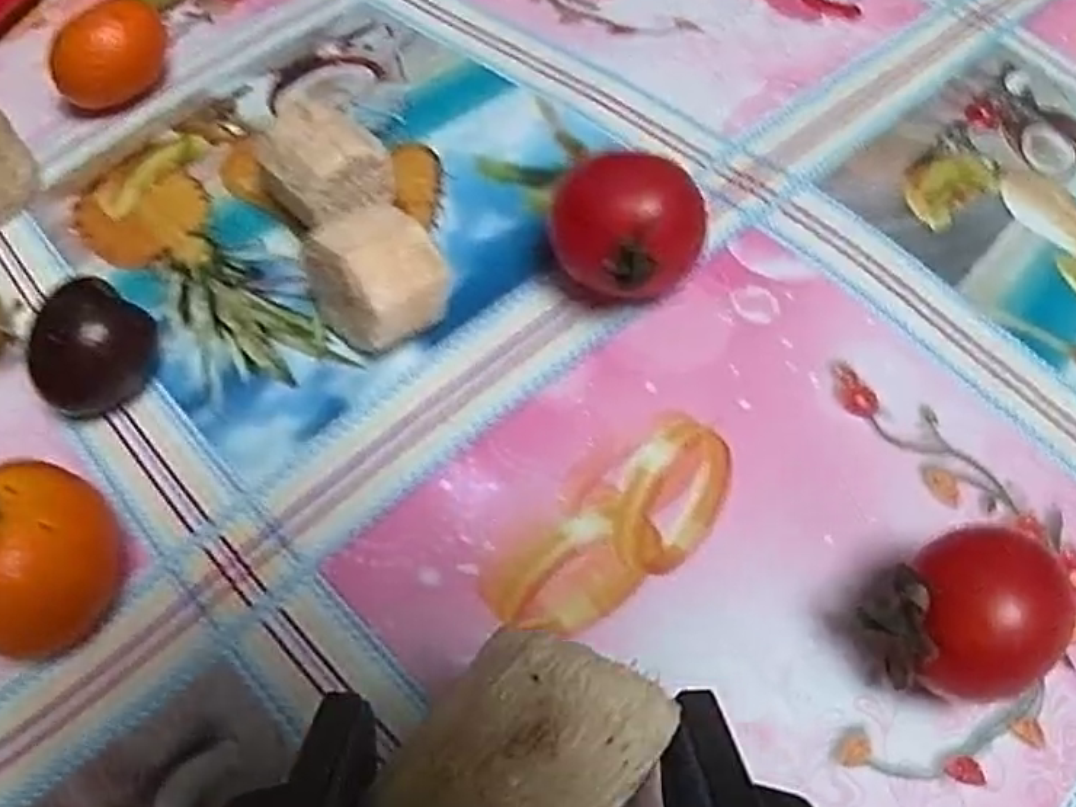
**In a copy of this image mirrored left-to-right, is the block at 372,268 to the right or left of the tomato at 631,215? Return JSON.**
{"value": "right"}

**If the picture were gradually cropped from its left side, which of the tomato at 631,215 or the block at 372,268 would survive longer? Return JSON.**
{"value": "the tomato"}

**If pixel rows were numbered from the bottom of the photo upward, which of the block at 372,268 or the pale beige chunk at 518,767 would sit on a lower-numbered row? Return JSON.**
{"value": "the pale beige chunk"}

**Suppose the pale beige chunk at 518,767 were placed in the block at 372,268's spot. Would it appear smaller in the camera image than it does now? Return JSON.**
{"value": "yes"}

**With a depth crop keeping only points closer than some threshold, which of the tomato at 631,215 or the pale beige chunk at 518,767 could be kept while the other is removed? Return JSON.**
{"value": "the pale beige chunk"}

